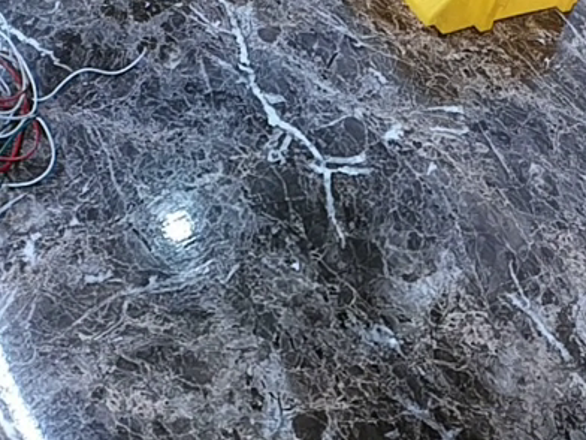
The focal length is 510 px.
From the lens, the spot at (401, 80) is about 31 cm away.
Along the camera's viewing axis, the spot at (449, 124) is 30 cm out.
The distance from the camera to the spot at (87, 56) minus the distance to the spot at (423, 401) comes out to 11 cm.
The spot at (486, 11) sits 31 cm from the camera.
Relative to the camera, the spot at (541, 276) sits at a depth of 25 cm.
The distance between the lens and the spot at (23, 262) is 26 cm.
